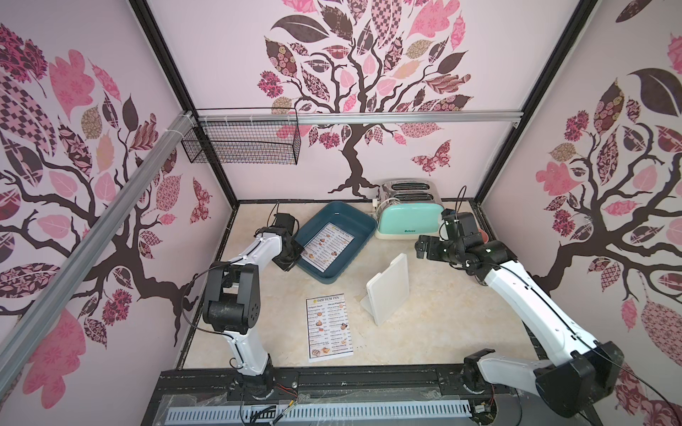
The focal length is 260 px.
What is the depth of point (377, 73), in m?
0.851
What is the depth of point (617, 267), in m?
0.646
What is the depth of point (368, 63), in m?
0.825
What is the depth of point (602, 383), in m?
0.424
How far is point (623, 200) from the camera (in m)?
0.628
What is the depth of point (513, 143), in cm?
101.3
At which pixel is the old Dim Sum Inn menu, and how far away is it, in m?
(328, 324), 0.871 m
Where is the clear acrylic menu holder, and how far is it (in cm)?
(387, 291), 75.5 cm
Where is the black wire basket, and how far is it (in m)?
(241, 137), 0.967 m
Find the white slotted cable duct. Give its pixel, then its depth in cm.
(464, 407), 71.9 cm
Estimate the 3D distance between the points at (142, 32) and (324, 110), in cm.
54.9
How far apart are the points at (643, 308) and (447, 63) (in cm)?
83.4
